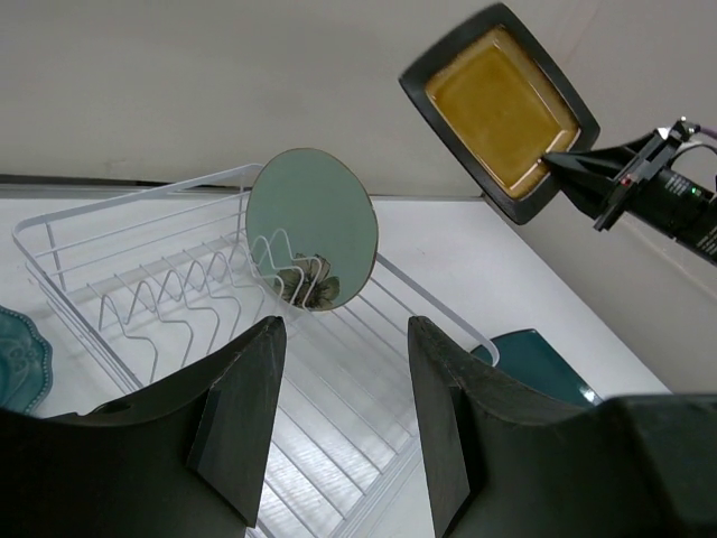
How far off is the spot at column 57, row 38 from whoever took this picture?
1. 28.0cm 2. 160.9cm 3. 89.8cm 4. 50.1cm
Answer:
4. 50.1cm
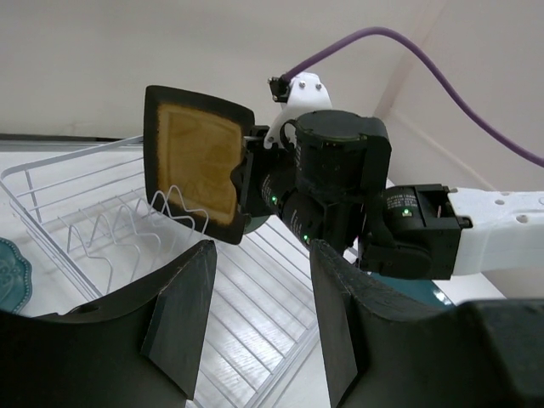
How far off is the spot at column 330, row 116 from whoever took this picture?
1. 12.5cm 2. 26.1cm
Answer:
2. 26.1cm
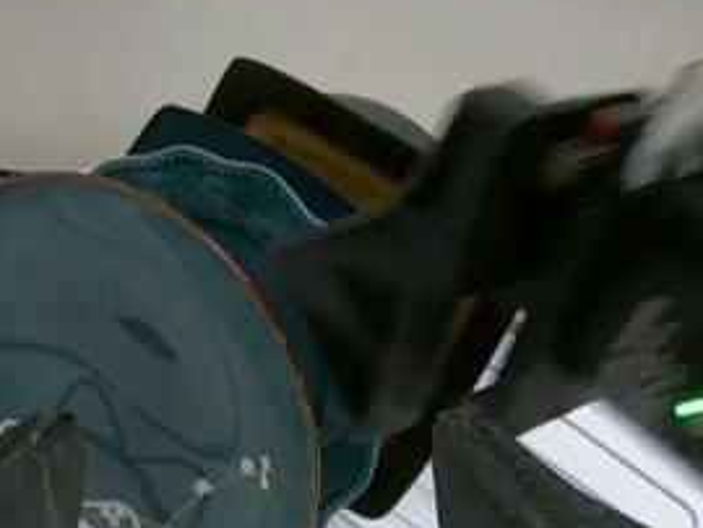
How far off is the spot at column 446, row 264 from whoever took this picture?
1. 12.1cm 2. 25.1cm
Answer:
2. 25.1cm
